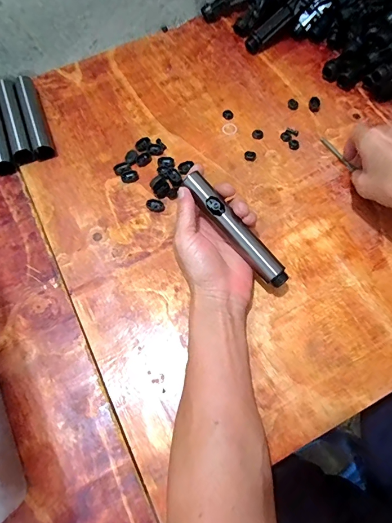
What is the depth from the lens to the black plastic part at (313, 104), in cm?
51.1
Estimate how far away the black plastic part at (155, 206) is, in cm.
45.3
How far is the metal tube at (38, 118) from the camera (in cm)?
50.3
